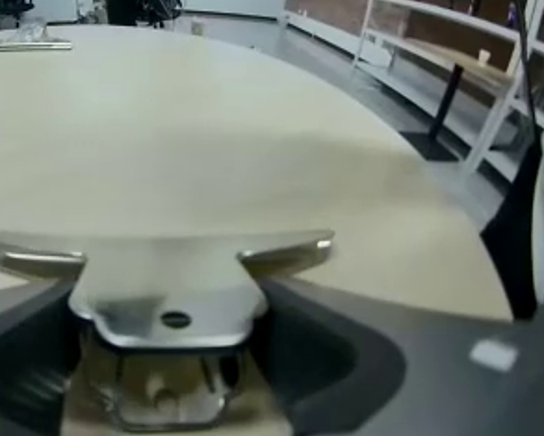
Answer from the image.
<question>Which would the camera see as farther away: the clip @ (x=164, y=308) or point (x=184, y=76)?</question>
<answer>point (x=184, y=76)</answer>
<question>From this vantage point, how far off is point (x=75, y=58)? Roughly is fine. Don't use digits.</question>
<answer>twenty-nine centimetres</answer>
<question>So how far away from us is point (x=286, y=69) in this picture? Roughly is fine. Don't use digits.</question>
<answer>forty-three centimetres</answer>
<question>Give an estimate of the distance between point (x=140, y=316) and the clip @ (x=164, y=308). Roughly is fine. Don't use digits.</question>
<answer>one centimetre</answer>
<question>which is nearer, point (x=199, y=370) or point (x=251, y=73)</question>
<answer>point (x=199, y=370)</answer>
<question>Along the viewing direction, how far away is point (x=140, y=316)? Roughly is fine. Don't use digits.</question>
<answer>nine centimetres</answer>
